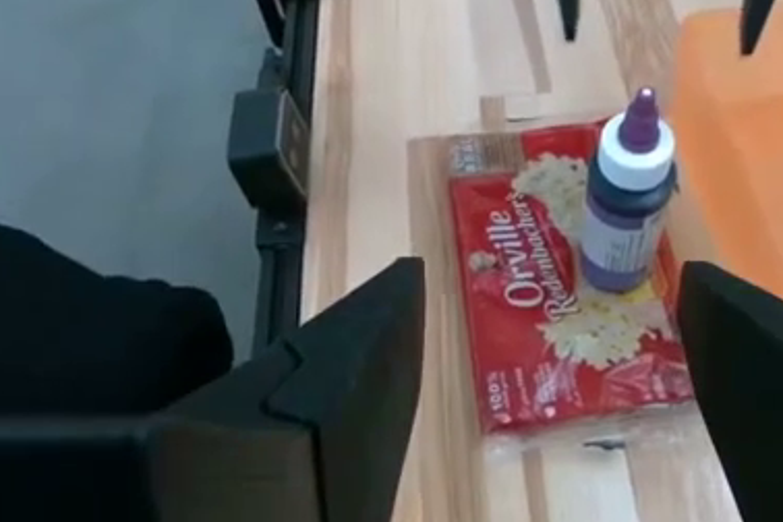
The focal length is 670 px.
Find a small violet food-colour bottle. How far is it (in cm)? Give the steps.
Location: (630, 170)
Edge pixels: (586, 185), (673, 194)
Apparent size = √((673 - 586)² + (194 - 185)²) = 87 px
Real size ≈ 3.2 cm
Distance from the camera = focal length × real size / apparent size = 670 × 3.2 / 87 = 24.6 cm
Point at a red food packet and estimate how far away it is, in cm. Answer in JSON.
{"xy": [576, 344], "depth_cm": 29.8}
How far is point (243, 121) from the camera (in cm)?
32.4
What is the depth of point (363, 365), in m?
0.072
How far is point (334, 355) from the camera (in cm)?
7.2
